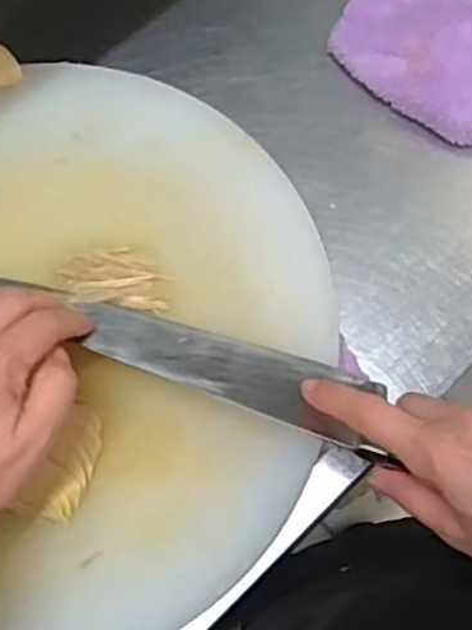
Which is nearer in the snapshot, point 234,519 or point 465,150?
point 234,519

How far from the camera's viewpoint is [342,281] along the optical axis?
0.478m

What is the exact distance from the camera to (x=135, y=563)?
423 millimetres

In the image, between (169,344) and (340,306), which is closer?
(169,344)

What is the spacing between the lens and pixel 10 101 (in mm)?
497

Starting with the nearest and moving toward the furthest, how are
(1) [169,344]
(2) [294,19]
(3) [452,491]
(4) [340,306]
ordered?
(3) [452,491], (1) [169,344], (4) [340,306], (2) [294,19]

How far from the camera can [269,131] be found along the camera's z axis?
19.89 inches

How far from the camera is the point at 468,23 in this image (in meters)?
0.504

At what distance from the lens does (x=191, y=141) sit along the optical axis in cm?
48.6

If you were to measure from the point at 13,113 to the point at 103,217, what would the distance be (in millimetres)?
92

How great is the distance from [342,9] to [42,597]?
1.371 ft

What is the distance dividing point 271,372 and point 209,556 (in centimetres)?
10.9

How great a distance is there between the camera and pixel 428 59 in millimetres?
490

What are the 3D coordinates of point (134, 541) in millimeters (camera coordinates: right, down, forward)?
(-55, 124, 426)

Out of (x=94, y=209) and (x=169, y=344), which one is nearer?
(x=169, y=344)

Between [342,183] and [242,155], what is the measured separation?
0.228 ft

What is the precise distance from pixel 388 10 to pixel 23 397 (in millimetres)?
355

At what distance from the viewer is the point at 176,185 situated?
48.3 cm

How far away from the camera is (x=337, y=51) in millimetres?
512

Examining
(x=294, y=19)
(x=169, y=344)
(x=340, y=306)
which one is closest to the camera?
(x=169, y=344)

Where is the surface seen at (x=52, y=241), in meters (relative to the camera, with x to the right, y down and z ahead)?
(-0.114, -0.047, 0.480)

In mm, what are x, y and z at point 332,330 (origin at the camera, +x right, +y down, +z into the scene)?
(59, 9, 454)

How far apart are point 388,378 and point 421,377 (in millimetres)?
21
